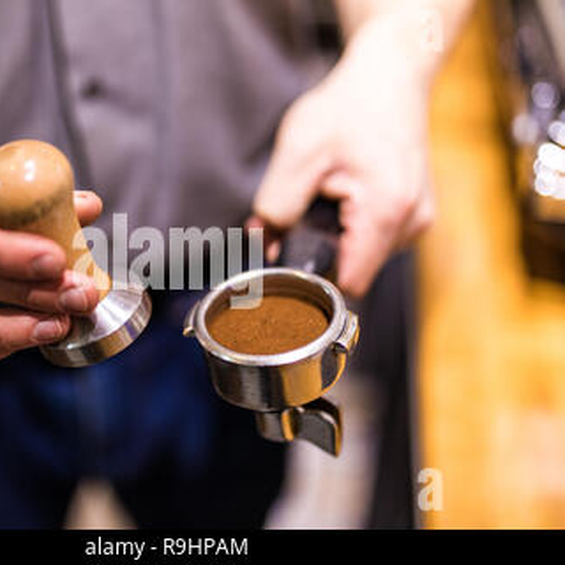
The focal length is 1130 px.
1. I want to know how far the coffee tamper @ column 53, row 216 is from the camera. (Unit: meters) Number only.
0.494
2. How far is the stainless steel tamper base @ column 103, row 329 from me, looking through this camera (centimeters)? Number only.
52.4
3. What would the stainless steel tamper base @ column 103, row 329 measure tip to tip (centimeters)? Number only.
5.3
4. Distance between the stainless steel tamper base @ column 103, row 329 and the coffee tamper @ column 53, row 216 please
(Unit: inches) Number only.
2.4
